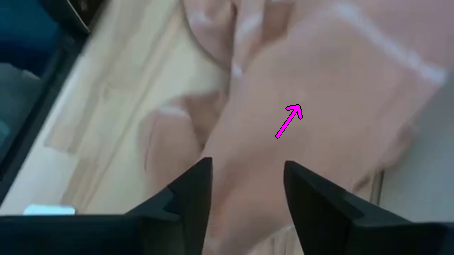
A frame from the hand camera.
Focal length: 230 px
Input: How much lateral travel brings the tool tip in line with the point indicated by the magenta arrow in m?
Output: right 0.042 m
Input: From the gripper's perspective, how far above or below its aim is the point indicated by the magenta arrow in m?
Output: up 0.012 m
